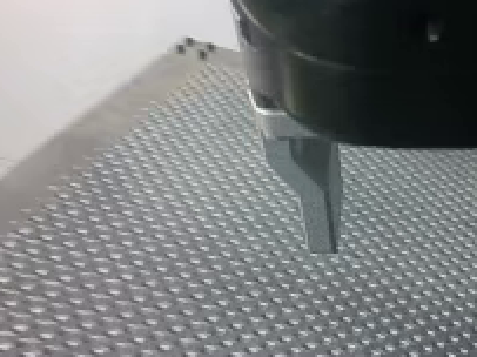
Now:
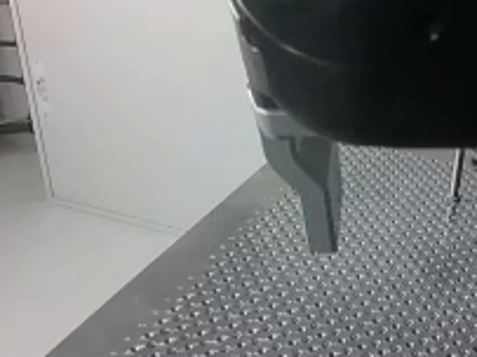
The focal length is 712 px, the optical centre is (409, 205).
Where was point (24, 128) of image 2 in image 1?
out of view
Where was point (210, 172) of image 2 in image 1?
[65, 105]
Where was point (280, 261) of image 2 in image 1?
[136, 195]
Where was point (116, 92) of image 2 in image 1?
out of view
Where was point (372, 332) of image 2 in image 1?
[239, 271]
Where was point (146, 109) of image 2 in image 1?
out of view
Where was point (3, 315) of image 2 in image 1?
out of view
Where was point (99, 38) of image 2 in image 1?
out of view
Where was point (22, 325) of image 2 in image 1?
out of view
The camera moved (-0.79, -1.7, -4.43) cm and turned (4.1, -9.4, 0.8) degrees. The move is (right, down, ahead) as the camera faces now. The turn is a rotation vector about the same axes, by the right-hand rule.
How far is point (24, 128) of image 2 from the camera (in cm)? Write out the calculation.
Match in image 1: out of view, so can't triangulate
Depth by eye ≈ 240.5 cm
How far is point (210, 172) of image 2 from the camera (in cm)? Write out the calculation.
Match in image 1: (65, 105)
Lens distortion: small
Corrected for the turn = (65, 105) rotated by (-4.1, 9.4, -0.8) degrees = (201, 165)
Disparity in x = 201 − 210 = -9 px, too small to triangulate
Depth by eye ≈ 191.4 cm
